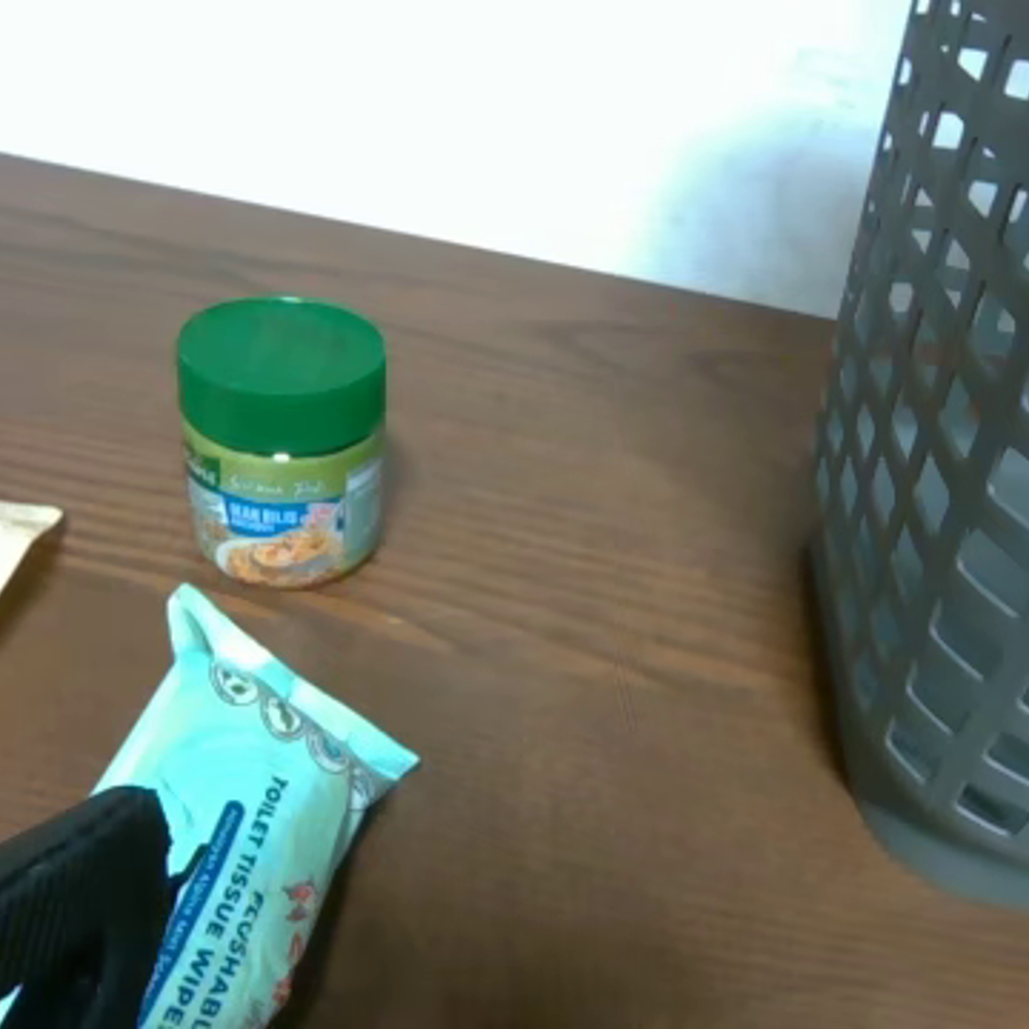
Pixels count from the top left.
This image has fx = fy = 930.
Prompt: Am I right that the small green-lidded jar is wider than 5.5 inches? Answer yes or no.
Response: no

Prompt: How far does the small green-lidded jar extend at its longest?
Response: about 3.9 inches

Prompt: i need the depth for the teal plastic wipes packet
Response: about 8.8 inches

